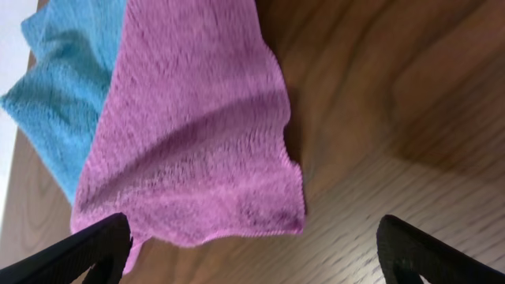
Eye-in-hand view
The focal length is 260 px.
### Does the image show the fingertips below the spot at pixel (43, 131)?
Yes.

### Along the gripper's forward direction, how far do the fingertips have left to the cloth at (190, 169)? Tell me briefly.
The cloth at (190, 169) is 0.072 m ahead.

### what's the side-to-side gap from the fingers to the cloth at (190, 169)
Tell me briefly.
It's 0.039 m to the left.

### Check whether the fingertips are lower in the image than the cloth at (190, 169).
Yes.

